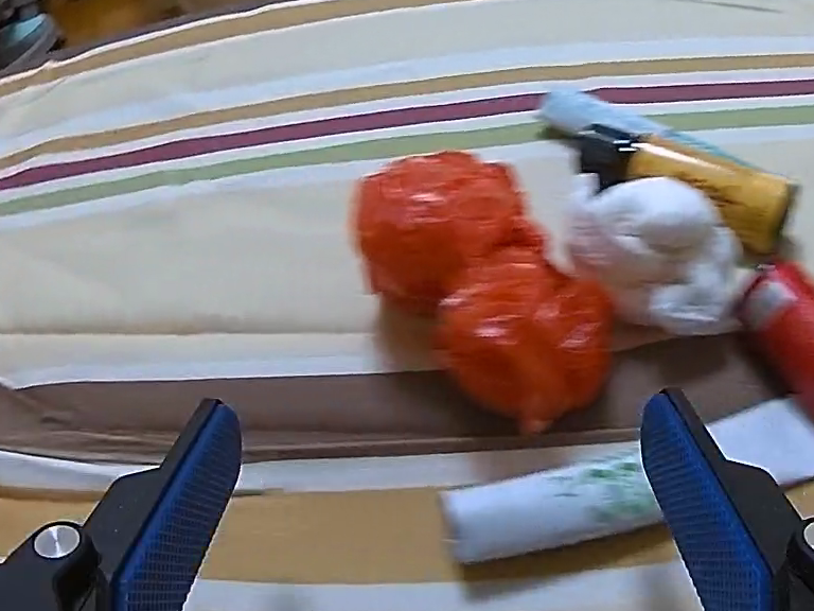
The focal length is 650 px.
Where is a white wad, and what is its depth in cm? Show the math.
Pixel: (653, 250)
Edges: (654, 328), (660, 178)
Apparent size = sqrt((660 - 654)^2 + (328 - 178)^2) = 150 px
Actual size: about 3.8 cm
Distance = focal length * actual size / apparent size = 650 * 3.8 / 150 = 16.5 cm
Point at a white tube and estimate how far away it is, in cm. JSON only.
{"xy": [558, 500], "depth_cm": 12.5}
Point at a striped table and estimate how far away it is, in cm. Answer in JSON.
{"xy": [112, 272], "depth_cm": 20.6}
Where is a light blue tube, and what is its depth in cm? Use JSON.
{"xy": [589, 118], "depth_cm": 22.1}
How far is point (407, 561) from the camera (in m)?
0.132
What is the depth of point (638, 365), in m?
0.162
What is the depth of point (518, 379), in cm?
13.2
